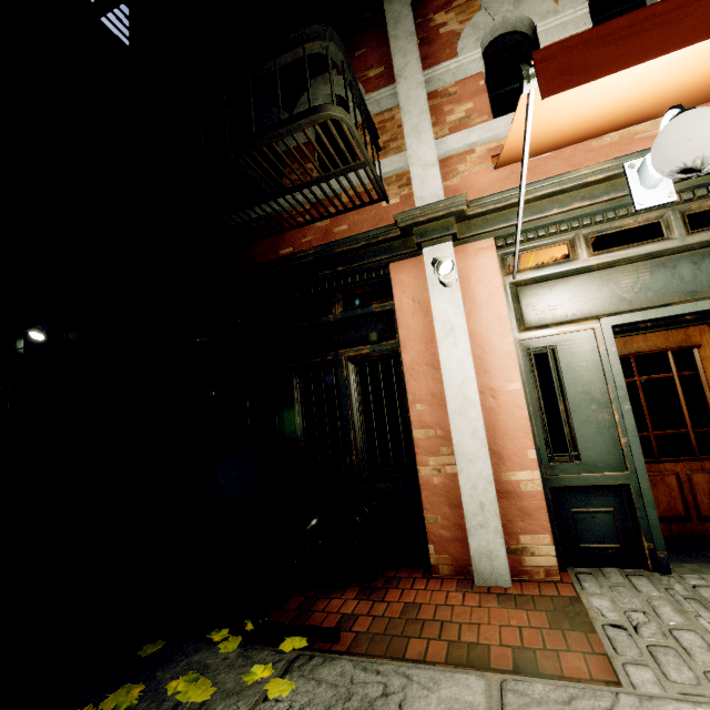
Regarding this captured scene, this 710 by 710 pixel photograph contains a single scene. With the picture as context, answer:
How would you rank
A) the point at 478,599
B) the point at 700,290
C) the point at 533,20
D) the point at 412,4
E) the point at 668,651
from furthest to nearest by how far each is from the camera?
the point at 412,4
the point at 533,20
the point at 700,290
the point at 478,599
the point at 668,651

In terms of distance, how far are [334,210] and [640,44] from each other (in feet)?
10.0

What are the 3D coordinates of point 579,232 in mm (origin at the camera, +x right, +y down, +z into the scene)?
(2113, -1153, 3340)

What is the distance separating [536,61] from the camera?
1.58 metres

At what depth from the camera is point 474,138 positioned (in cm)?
359

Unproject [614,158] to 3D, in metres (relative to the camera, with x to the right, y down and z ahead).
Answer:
(2.20, -1.67, 3.01)

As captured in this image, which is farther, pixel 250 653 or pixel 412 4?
pixel 412 4

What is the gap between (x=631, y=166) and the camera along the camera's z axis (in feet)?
7.21

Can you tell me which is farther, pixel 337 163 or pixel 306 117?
pixel 337 163

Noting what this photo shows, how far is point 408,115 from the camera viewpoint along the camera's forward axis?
3785 mm

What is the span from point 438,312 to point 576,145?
2.00m

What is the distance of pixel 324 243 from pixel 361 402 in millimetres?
1800

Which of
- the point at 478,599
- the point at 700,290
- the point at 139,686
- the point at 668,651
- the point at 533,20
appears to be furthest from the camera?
the point at 533,20

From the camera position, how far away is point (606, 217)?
321 cm

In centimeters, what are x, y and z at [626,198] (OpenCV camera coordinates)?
(239, -138, 313)

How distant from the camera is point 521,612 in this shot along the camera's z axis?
8.38 feet

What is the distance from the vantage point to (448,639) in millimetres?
2369

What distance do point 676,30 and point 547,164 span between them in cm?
212

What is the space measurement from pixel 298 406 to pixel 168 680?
250cm

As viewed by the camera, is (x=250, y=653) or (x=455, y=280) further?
(x=455, y=280)

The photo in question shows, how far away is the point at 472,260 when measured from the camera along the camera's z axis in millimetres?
3523

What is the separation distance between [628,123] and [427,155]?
1707 millimetres

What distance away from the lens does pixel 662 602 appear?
2443mm
